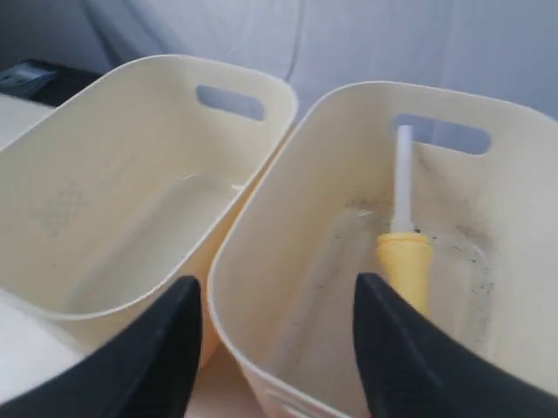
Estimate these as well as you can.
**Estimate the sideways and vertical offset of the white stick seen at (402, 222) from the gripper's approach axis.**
9.4 centimetres to the right, then 6.0 centimetres down

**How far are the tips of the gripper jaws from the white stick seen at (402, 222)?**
21.6 centimetres

